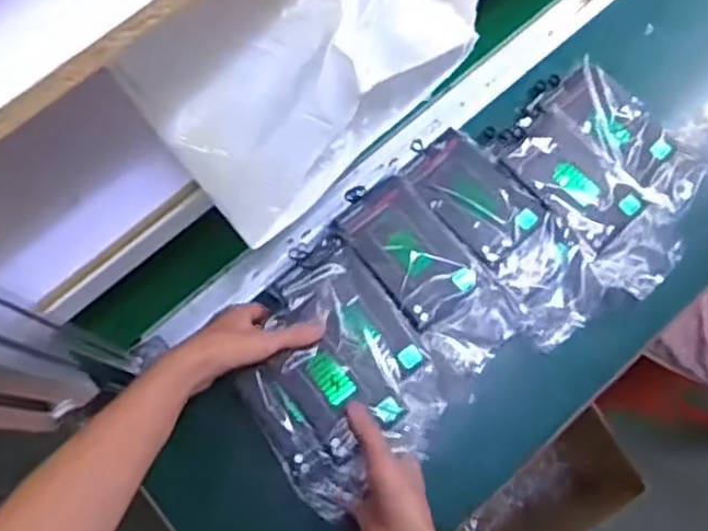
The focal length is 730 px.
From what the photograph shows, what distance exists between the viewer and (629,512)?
1.487 m

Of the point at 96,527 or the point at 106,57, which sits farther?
the point at 96,527

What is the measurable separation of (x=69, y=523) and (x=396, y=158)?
0.485 metres

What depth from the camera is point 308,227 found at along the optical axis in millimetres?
763

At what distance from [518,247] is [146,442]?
38.9 centimetres

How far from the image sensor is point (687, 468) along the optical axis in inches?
56.20

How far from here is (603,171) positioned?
0.724 meters

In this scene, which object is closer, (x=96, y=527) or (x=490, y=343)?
(x=96, y=527)

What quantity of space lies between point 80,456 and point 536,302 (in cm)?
44.2

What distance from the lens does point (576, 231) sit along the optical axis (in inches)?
27.99

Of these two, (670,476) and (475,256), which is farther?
(670,476)

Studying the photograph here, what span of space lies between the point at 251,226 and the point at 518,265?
0.315 m

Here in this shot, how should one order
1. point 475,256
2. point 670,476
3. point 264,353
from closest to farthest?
point 264,353, point 475,256, point 670,476

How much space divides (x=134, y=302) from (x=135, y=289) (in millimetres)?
14

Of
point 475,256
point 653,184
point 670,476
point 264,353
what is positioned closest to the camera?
point 264,353

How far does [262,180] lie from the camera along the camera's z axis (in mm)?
470

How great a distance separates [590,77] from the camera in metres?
0.775

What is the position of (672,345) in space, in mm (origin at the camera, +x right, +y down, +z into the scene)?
(412, 103, 963)

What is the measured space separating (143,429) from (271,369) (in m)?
0.150

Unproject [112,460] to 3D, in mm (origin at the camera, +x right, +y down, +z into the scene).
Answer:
(-164, 131, 489)

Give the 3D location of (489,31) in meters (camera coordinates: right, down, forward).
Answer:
(0.154, -0.267, 0.823)

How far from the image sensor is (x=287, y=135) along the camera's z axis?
0.455 meters

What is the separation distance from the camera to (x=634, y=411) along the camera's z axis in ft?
4.854
